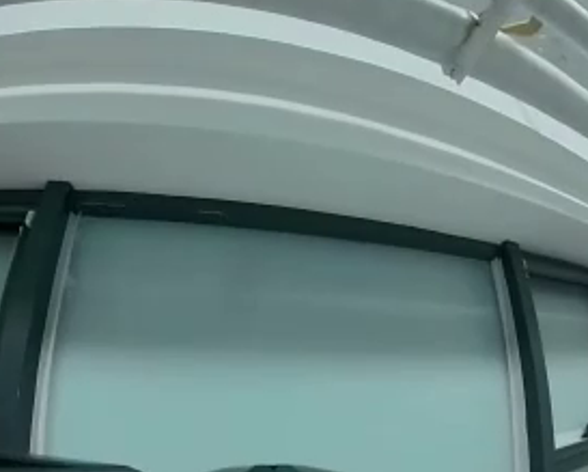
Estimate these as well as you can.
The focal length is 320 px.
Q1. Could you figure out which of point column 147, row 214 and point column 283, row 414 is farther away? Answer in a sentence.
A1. Point column 147, row 214 is deeper.

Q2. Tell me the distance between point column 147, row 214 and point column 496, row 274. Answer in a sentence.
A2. My estimate is 1328 millimetres.

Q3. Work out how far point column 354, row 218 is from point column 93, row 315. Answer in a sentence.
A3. The distance is about 868 millimetres.

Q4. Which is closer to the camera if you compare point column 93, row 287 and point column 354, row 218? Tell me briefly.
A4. Should be point column 93, row 287.

